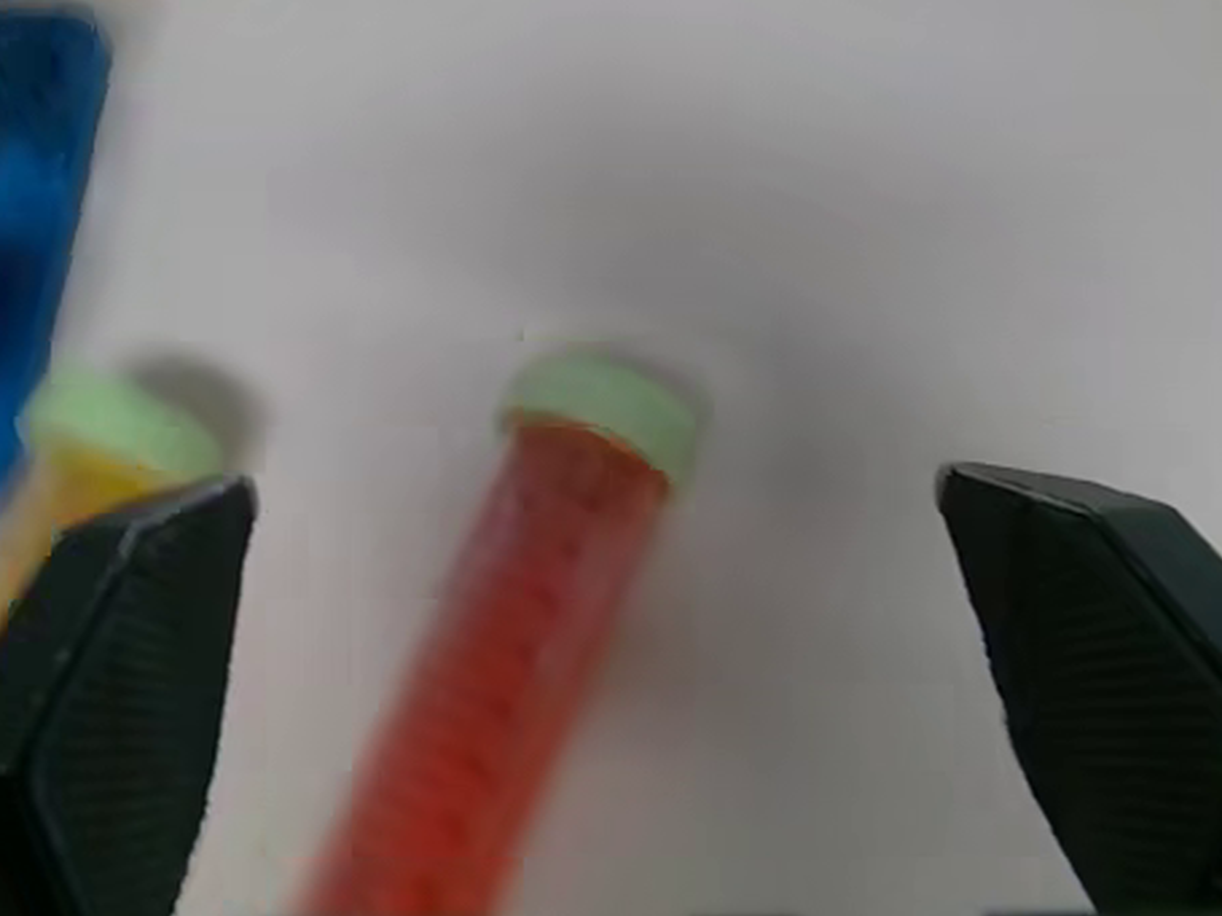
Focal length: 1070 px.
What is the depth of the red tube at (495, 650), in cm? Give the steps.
True span: about 2.7 cm
Edges: (432, 624), (586, 687)
Span in the image = sqrt((586 - 432)^2 + (687 - 624)^2) = 166 px
Depth = focal length * true span / span in the image = 1070 * 2.7 / 166 = 17.4 cm
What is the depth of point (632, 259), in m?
0.21
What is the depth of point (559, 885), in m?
0.17
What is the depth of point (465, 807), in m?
0.16
